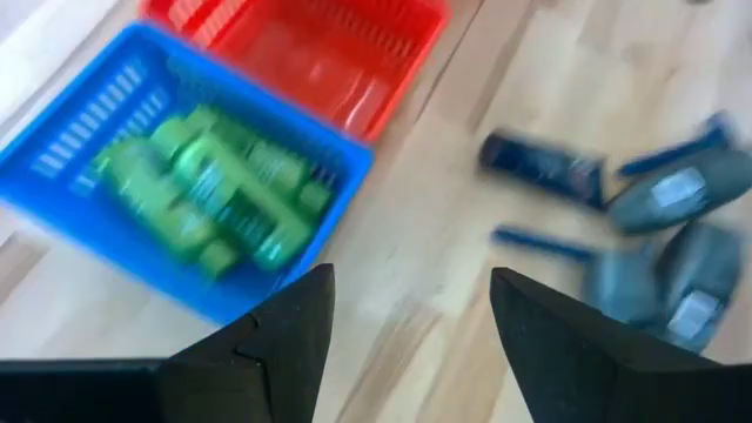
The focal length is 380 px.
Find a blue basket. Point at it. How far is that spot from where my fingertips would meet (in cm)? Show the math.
Where the fingertips would meet: at (414, 281), depth ~ 11.0 cm
Blue basket: at (81, 129), depth ~ 20.7 cm
Forward = object depth - fingertip depth = 20.7 - 11.0 = 9.7 cm
Right of the fingertips ~ -17.4 cm
Down from the fingertips ~ -6.6 cm
Straight-line distance = sqrt(forward**2 + right**2 + down**2) = sqrt(9.7**2 + (-17.4)**2 + (-6.6)**2) = 21.0 cm
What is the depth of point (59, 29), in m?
0.261
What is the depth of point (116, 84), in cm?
21.3
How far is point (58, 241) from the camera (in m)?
0.229
